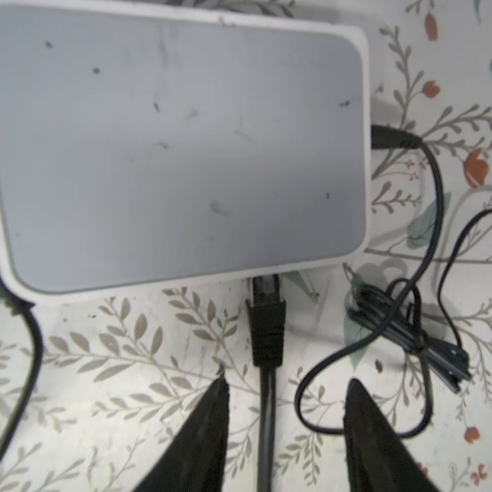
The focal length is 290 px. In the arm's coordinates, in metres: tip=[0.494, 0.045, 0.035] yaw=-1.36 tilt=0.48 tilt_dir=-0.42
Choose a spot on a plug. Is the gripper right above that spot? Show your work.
Plug: pixel (268, 331)
Where the gripper would land: (272, 370)
Offset right in the picture ≈ -0.003 m
Offset up in the picture ≈ 0.017 m
Picture right, in the arm's axes = (cos(yaw), sin(yaw)) = (cos(-1.36), sin(-1.36)) = (0.209, -0.978)
Picture up, in the arm's axes = (-sin(yaw), cos(yaw)) = (0.978, 0.209)
Move = offset right · picture right + offset up · picture up = -0.003 · (0.209, -0.978) + 0.017 · (0.978, 0.209) = (0.016, 0.006) m
New position = tip + move = (0.494, 0.045) + (0.016, 0.006) = (0.510, 0.051) m
Length of the move = √(0.016² + 0.006²) = 0.017 m
Lined up (within 0.02 m)? 0.017 < 0.02, so yes
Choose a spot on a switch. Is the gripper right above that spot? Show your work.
Switch: pixel (168, 146)
Where the gripper would land: (272, 370)
Offset right in the picture ≈ -0.033 m
Offset up in the picture ≈ 0.074 m
Picture right, in the arm's axes = (cos(yaw), sin(yaw)) = (cos(-1.36), sin(-1.36)) = (0.209, -0.978)
Picture up, in the arm's axes = (-sin(yaw), cos(yaw)) = (0.978, 0.209)
Move = offset right · picture right + offset up · picture up = -0.033 · (0.209, -0.978) + 0.074 · (0.978, 0.209) = (0.065, 0.048) m
New position = tip + move = (0.494, 0.045) + (0.065, 0.048) = (0.559, 0.093) m
Length of the move = √(0.065² + 0.048²) = 0.081 m
Lined up (within 0.02 m)? 0.081 ≥ 0.02, so no
